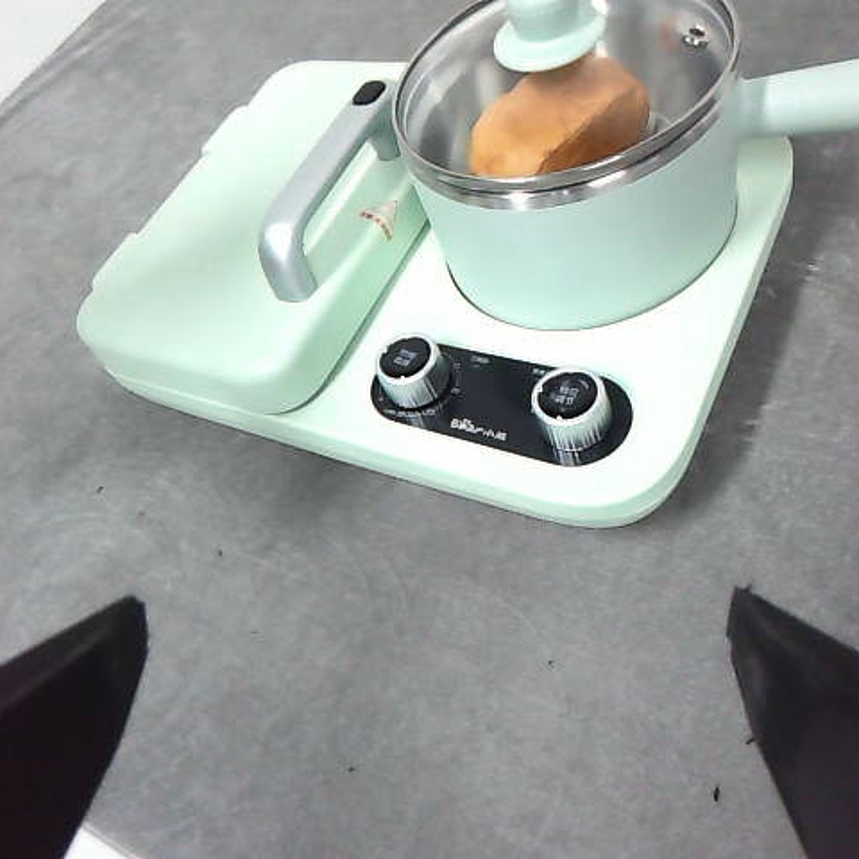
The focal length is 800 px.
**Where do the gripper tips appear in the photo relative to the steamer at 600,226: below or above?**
Below.

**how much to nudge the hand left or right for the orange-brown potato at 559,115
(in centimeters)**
Right: 5.4 centimeters.

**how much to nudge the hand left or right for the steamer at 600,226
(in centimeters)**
Right: 6.9 centimeters.

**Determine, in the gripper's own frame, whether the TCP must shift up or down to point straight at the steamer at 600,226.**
Up.

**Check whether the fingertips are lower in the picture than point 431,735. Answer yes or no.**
No.

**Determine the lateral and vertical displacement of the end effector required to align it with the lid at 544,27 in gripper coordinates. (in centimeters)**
Right: 4.5 centimeters / up: 10.5 centimeters.

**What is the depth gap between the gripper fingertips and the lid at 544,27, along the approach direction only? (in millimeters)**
274 millimeters.

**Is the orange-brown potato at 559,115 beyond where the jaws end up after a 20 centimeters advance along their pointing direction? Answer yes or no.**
Yes.

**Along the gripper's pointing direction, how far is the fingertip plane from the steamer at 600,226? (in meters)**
0.246 meters.

